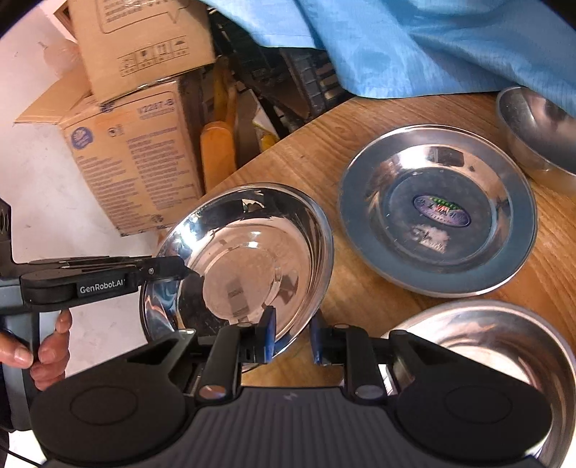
Operator: Tell me whether the spot at (102,268) is closer to the camera than the spot at (208,59).
A: Yes
B: No
Robot: A: Yes
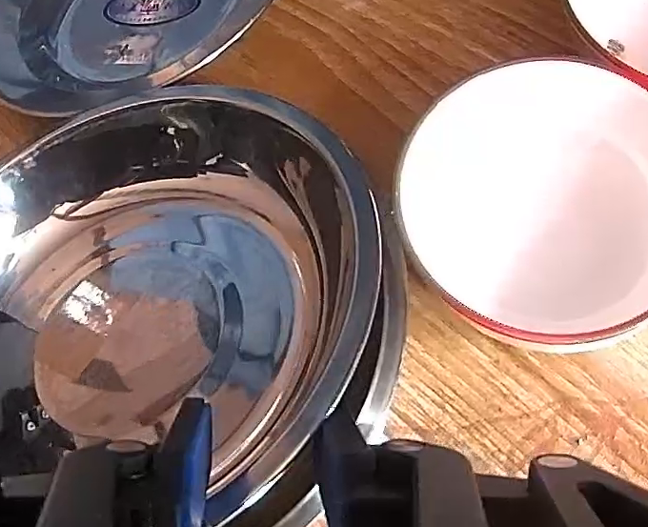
Operator: Tell me whether the spot at (167,165) is closer to the camera than the spot at (332,198).
A: No
B: Yes
Robot: A: No
